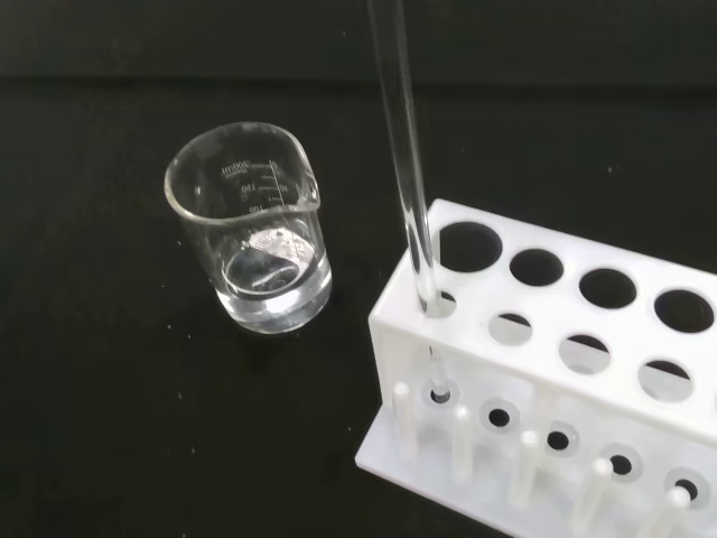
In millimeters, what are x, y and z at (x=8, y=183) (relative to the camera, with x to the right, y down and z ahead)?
(-243, -60, 476)

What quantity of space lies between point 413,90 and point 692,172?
0.192 m

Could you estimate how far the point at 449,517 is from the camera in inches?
12.26

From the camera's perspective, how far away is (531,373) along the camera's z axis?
0.829 ft

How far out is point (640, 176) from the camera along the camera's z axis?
16.57 inches

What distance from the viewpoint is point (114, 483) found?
33.8 cm

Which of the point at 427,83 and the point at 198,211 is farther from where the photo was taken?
the point at 427,83

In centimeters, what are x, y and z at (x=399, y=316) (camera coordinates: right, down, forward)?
(1.5, 1.9, 27.2)

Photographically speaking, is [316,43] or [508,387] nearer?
[508,387]

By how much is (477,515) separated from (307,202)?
0.524 feet

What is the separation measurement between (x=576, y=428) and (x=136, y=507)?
212 millimetres

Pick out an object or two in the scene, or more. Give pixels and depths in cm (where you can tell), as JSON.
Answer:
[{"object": "rod", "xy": [404, 158], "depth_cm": 20.4}, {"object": "beaker", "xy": [252, 240]}]

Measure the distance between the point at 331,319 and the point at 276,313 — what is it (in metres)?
0.032

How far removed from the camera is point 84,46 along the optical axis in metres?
0.566

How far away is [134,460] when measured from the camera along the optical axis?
344 mm

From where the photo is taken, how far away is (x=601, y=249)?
0.281 m

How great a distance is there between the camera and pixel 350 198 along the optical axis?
43.5 centimetres

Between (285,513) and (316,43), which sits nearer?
(285,513)
